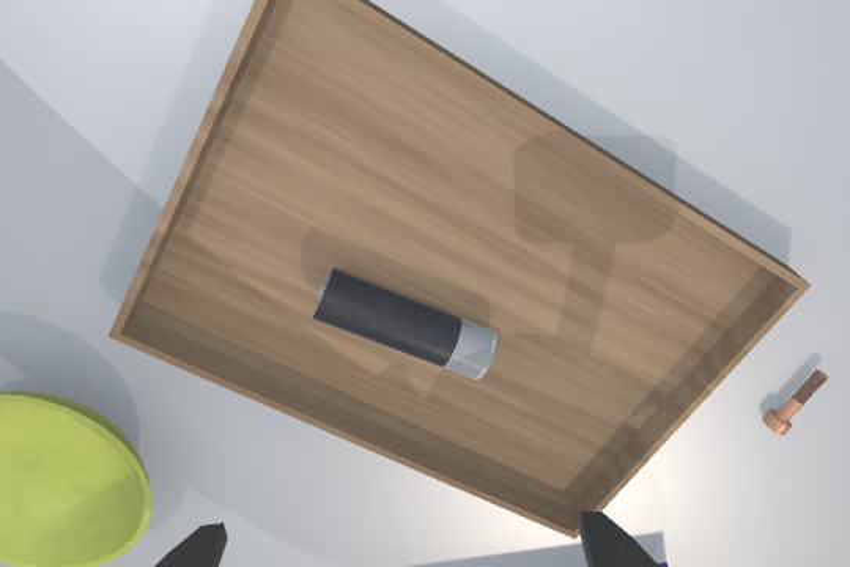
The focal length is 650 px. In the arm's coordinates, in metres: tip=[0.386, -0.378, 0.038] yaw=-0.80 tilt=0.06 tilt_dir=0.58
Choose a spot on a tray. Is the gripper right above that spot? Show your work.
Tray: at (452, 237)
Spot straight below the gripper: (414, 252)
Offset right in the image: about 0.015 m
Offset up in the image: about 0.006 m
Image right, in the arm's axes = (cos(yaw), sin(yaw)) = (cos(-0.80), sin(-0.80)) = (0.697, -0.717)
Image up, in the arm's axes = (-sin(yaw), cos(yaw)) = (0.717, 0.697)
Move = offset right * image right + offset up * image up = 0.015 * (0.697, -0.717) + 0.006 * (0.717, 0.697) = (0.015, -0.007) m
New position = tip + move = (0.386, -0.378) + (0.015, -0.007) = (0.401, -0.385) m
Length of the move = sqrt(0.015^2 + (-0.007)^2) = 0.017 m
Lined up (within 0.02 m)? 0.017 < 0.02, so yes
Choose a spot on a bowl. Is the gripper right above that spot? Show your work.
Bowl: at (43, 481)
Spot straight below the gripper: (414, 252)
Offset right in the image: about -0.173 m
Offset up in the image: about -0.106 m
Image right, in the arm's axes = (cos(yaw), sin(yaw)) = (cos(-0.80), sin(-0.80)) = (0.697, -0.717)
Image up, in the arm's axes = (-sin(yaw), cos(yaw)) = (0.717, 0.697)
Move = offset right * image right + offset up * image up = -0.173 * (0.697, -0.717) + (-0.106) * (0.717, 0.697) = (-0.197, 0.050) m
New position = tip + move = (0.386, -0.378) + (-0.197, 0.050) = (0.189, -0.328) m
Length of the move = sqrt((-0.197)^2 + 0.050^2) = 0.203 m
Lined up (within 0.02 m)? 0.203 >= 0.02, so no
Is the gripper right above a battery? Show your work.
Battery: at (405, 325)
Spot straight below the gripper: (414, 252)
Offset right in the image: about -0.003 m
Offset up in the image: about -0.021 m
Image right, in the arm's axes = (cos(yaw), sin(yaw)) = (cos(-0.80), sin(-0.80)) = (0.697, -0.717)
Image up, in the arm's axes = (-sin(yaw), cos(yaw)) = (0.717, 0.697)
Move = offset right * image right + offset up * image up = -0.003 * (0.697, -0.717) + (-0.021) * (0.717, 0.697) = (-0.017, -0.012) m
New position = tip + move = (0.386, -0.378) + (-0.017, -0.012) = (0.369, -0.390) m
Length of the move = sqrt((-0.017)^2 + (-0.012)^2) = 0.021 m
Lined up (within 0.02 m)? 0.021 >= 0.02, so no
